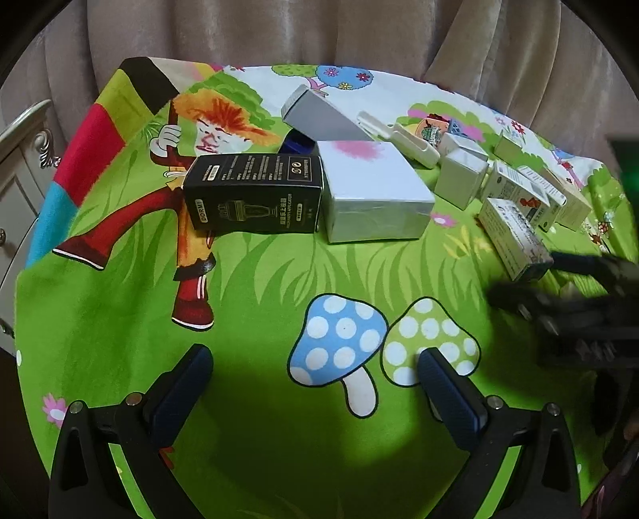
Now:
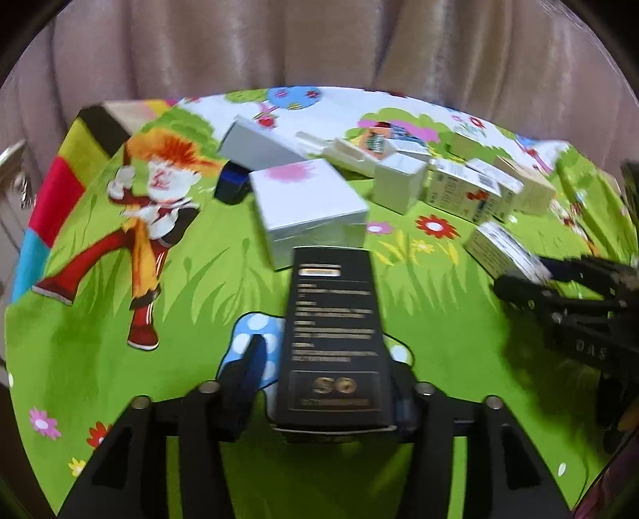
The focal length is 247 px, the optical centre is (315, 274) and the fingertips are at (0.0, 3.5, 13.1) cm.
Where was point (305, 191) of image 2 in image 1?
[375, 171]
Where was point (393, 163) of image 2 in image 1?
[460, 159]
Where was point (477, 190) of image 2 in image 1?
[530, 197]
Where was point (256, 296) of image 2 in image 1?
[330, 276]
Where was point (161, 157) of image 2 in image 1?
[209, 119]
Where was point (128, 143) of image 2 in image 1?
[175, 101]
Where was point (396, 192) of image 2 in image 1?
[460, 187]
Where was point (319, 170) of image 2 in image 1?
[388, 153]
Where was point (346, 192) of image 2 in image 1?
[414, 179]
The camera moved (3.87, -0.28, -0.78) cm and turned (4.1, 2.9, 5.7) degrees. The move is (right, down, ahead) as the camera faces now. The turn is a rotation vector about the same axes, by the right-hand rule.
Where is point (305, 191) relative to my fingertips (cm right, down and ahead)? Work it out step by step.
Same point in image 1: (375, 171)
Lens distortion: too large to triangulate
Depth ≈ 16.4 cm
Right of the camera ≈ -0.7 cm
Down from the camera ≈ -5.7 cm
Offset = (right, down, depth) - fingertips = (-0.7, -5.7, 16.4) - (0.0, 3.5, 13.1) = (-0.7, -9.2, 3.3) cm
Would closing now pinch that exact spot? no
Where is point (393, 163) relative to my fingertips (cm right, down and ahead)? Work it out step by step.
Same point in image 1: (460, 159)
Lens distortion: too large to triangulate
Depth ≈ 18.9 cm
Right of the camera ≈ 6.7 cm
Down from the camera ≈ -9.5 cm
Offset = (right, down, depth) - fingertips = (6.7, -9.5, 18.9) - (0.0, 3.5, 13.1) = (6.7, -13.0, 5.8) cm
Would closing now pinch that exact spot? no
